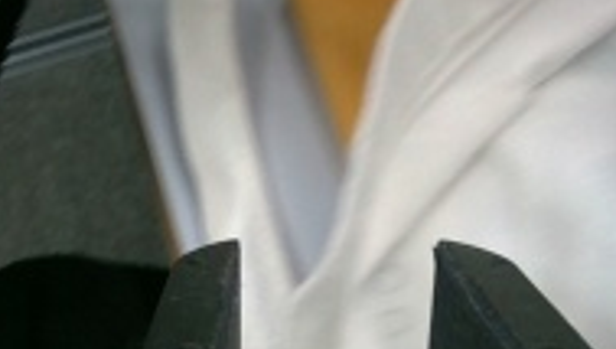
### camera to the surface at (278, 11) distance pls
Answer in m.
0.26 meters

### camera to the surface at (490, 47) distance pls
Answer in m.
0.20 meters

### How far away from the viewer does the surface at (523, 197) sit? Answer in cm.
18 centimeters

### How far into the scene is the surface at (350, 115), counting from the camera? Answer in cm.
22 centimeters

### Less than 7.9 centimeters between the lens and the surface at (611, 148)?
No

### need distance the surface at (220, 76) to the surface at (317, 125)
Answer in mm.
35 millimeters

